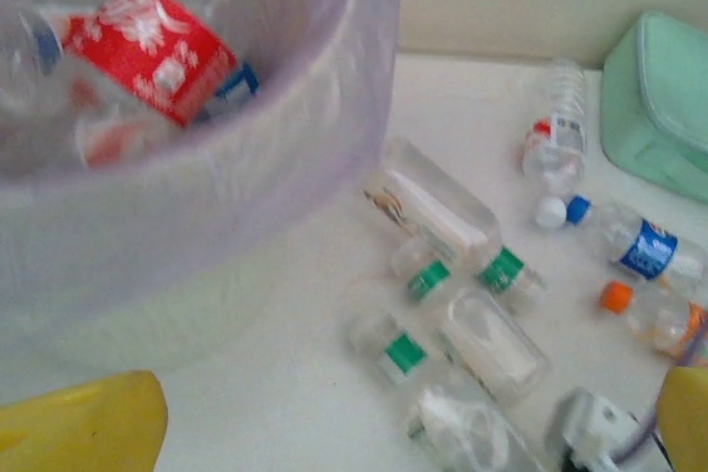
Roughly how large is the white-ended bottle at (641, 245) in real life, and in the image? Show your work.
Real size ≈ 15.7 cm
Edge pixels: (567, 208), (706, 278)
Size in pixels = sqrt((706 - 567)^2 + (278 - 208)^2) = 156 px
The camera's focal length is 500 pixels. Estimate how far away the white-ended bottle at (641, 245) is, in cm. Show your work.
Depth = focal length * real size / size in pixels = 500 * 15.7 / 156 = 50.3 cm
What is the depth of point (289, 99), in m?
0.165
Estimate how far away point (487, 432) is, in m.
0.363
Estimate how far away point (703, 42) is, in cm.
65.1
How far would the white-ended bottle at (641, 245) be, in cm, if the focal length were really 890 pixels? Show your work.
Depth = focal length * real size / size in pixels = 890 * 15.7 / 156 = 89.6 cm
